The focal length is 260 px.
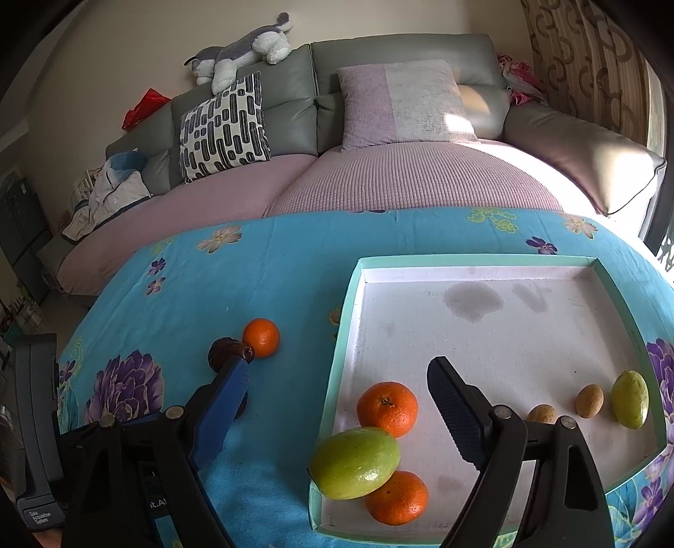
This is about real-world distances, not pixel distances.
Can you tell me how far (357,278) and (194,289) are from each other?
0.235m

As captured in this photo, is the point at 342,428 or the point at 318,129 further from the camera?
the point at 318,129

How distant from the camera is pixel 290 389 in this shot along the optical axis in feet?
0.652

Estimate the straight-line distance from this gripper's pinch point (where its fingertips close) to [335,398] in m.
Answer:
0.055

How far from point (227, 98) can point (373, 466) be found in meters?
1.100

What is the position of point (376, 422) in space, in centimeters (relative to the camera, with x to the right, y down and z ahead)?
(2.5, 8.0, 14.0)

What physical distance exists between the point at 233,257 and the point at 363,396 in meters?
0.292

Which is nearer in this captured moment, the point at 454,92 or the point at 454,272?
the point at 454,272

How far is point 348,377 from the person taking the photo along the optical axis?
19.3cm

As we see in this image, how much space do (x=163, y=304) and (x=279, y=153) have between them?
781 millimetres

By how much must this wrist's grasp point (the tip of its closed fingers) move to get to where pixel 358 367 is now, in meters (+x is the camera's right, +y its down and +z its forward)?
(0.017, 0.026, 0.071)

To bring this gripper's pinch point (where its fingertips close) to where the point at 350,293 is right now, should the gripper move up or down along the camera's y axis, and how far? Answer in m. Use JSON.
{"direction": "up", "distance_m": 0.034}

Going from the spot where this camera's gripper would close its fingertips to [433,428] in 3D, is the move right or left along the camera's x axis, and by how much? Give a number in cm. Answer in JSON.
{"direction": "right", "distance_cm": 6.7}

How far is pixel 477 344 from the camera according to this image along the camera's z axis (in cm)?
19.0

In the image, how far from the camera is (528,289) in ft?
0.702

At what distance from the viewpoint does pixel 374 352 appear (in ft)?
0.681

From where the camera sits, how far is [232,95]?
710 millimetres

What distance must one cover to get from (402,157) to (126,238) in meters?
0.884

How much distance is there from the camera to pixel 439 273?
0.800 feet

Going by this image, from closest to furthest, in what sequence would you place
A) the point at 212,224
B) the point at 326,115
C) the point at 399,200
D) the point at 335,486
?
1. the point at 335,486
2. the point at 399,200
3. the point at 212,224
4. the point at 326,115

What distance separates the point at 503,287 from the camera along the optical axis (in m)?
0.224

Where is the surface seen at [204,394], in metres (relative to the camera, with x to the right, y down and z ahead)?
(-0.047, 0.037, 0.078)

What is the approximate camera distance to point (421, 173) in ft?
1.482

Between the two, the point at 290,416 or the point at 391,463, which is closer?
the point at 391,463

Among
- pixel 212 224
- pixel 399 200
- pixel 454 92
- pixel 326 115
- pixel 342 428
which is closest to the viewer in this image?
pixel 342 428

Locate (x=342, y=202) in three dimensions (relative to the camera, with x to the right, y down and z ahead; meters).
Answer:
(0.011, -0.156, 0.442)

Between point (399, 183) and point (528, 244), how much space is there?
10.34 inches
